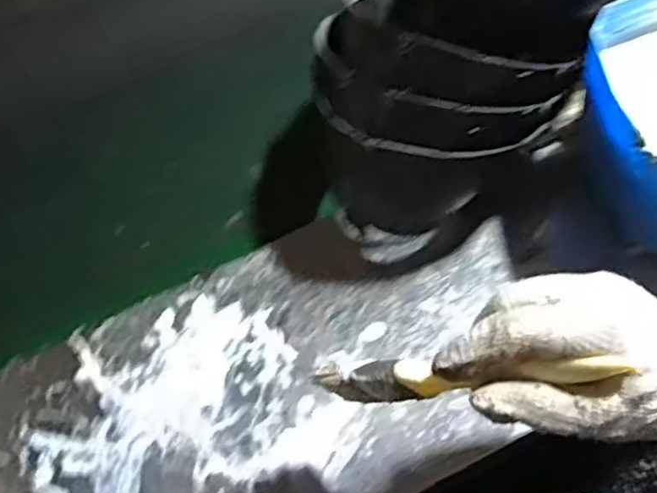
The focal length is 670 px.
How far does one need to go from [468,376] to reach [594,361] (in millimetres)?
58

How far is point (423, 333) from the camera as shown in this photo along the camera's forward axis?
1.554 ft

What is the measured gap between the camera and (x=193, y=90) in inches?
28.83

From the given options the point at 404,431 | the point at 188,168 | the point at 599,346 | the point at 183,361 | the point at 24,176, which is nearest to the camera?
the point at 599,346

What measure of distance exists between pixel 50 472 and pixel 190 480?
98mm

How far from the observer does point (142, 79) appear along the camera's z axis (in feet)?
2.34

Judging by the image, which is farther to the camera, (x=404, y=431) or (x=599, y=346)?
(x=404, y=431)

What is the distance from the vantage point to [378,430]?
44.8 cm

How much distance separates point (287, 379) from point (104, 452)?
0.13 meters

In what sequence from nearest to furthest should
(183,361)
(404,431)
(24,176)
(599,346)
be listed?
(599,346) → (404,431) → (183,361) → (24,176)

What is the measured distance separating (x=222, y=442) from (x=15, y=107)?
0.37m

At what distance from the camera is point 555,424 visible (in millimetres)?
289

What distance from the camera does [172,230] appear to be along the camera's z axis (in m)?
0.69

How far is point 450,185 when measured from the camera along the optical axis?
49.7 cm

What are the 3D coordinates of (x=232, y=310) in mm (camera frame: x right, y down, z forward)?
(-67, 49, 516)

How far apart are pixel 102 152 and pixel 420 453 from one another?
42.9 cm

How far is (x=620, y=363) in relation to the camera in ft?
0.90

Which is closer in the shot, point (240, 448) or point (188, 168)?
point (240, 448)

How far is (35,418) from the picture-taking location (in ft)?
1.67

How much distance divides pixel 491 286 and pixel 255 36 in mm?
426

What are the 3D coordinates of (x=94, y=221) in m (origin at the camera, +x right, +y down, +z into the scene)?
(-0.207, -0.021, 0.662)

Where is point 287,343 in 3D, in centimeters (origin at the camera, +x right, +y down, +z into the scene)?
(-2.6, 7.1, 49.3)

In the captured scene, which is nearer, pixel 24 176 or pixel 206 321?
pixel 206 321
